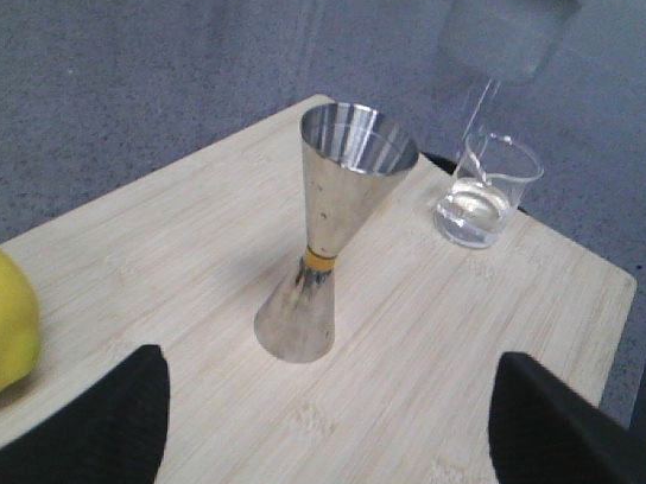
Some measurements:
[request] Please tell me the depth of pixel <37, 431> as seen from the camera. (in mm) A rough figure will do. Format: JSON
[reply] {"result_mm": 82}
[request] Tell me which of pixel <121, 261> and pixel <238, 438> sits nearer to the lens. Format: JSON
[reply] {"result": "pixel <238, 438>"}
[request] The jigger near <333, 229> closer than 300mm to the lens? Format: JSON
[reply] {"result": true}
[request] In terms of distance from the camera, does pixel <95, 303> exceed pixel <133, 364>? Format: JSON
[reply] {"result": true}
[request] Who's closer to the camera, pixel <71, 253> or pixel <130, 453>? Format: JSON
[reply] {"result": "pixel <130, 453>"}
[request] Roughly how far is the jigger near <333, 229> from pixel <133, 364> in the actual scene? (in mm) A rough figure will do. Format: JSON
[reply] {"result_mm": 135}
